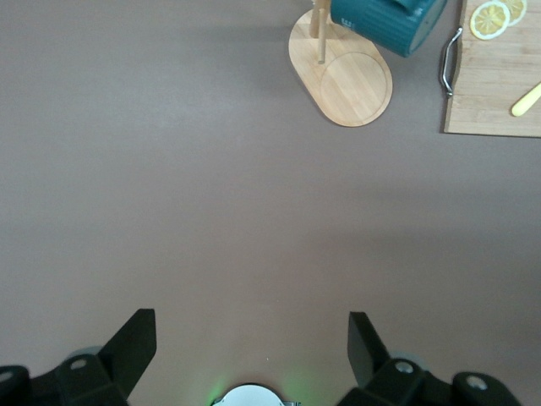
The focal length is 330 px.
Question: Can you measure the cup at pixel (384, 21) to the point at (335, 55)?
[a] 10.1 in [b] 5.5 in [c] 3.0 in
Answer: [a] 10.1 in

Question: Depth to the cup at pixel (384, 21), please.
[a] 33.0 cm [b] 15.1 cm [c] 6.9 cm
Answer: [a] 33.0 cm

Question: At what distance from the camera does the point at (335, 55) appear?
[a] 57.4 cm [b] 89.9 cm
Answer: [a] 57.4 cm

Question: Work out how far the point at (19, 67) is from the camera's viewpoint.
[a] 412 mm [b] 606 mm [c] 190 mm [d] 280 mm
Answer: [b] 606 mm

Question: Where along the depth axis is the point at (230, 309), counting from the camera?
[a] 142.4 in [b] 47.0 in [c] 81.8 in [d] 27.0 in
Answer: [d] 27.0 in

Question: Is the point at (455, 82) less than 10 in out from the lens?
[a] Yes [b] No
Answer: [b] No

